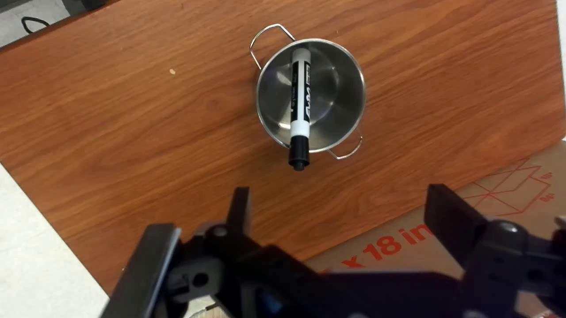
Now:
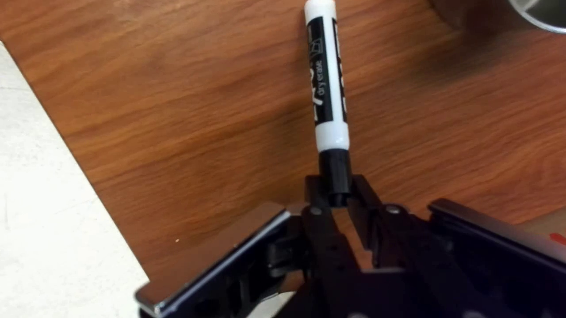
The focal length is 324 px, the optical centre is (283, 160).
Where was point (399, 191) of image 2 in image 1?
[267, 225]
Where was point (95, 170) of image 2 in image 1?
[64, 230]
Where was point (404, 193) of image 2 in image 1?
[271, 226]
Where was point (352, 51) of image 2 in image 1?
[221, 147]
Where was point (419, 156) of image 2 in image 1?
[276, 203]
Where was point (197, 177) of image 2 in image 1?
[132, 229]
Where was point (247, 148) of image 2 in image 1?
[162, 208]
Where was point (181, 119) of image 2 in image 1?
[116, 195]
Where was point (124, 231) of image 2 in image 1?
[86, 266]
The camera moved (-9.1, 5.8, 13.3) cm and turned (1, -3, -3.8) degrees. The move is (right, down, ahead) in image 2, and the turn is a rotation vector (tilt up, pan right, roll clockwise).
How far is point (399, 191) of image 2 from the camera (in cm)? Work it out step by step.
Match in image 1: (267, 225)
Lens distortion: small
Without the rotation = (267, 225) rotated by (-1, 3, 3.8) degrees = (279, 230)
Disparity in x = 279 - 399 = -120 px
Pixels from centre = 279 - 283 = -4 px
Depth = (focal length × move right - pixels from centre × move ahead) / disparity = (324 × (-9.1) - (-4) × 13.3) / (-120) = (-2948.4 - (-53.2)) / (-120) = -2895.2 / (-120) = 24.1 cm
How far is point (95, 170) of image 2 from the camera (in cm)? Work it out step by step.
Match in image 1: (64, 230)
Lens distortion: small
Without the rotation = (64, 230) rotated by (-1, 3, 3.8) degrees = (83, 220)
Disparity in y = 220 - 170 = 50 px
Pixels from centre = 220 - 160 = 60 px
Depth = (focal length × move down - pixels from centre × move ahead) / disparity = (324 × 5.8 - 60 × 13.3) / 50 = (1879.2 - 798) / 50 = 1081.2 / 50 = 21.6 cm
